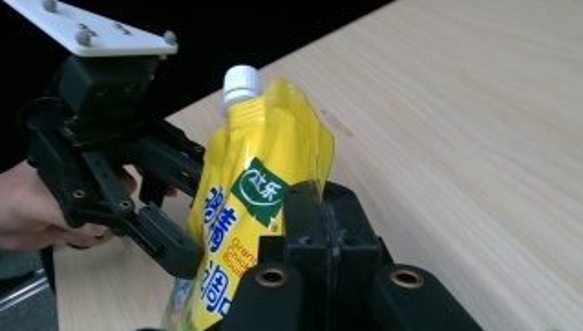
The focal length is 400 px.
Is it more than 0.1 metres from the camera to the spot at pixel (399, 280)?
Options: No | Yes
No
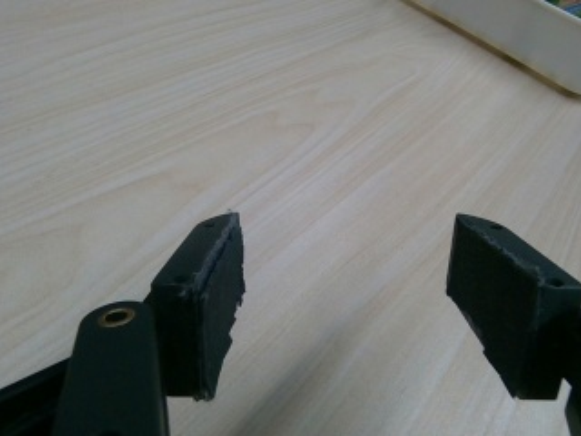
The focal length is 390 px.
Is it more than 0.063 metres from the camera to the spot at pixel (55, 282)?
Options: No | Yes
Yes
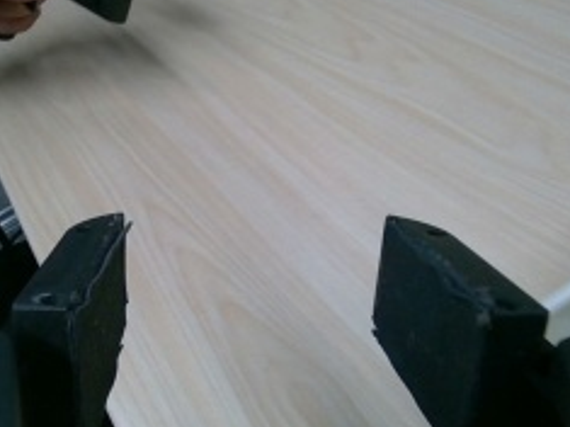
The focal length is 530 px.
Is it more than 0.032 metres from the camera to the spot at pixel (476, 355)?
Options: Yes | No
Yes
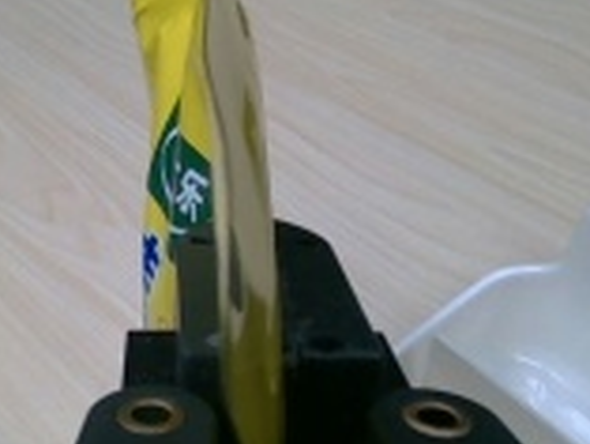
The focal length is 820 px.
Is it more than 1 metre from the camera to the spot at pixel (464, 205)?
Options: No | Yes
No
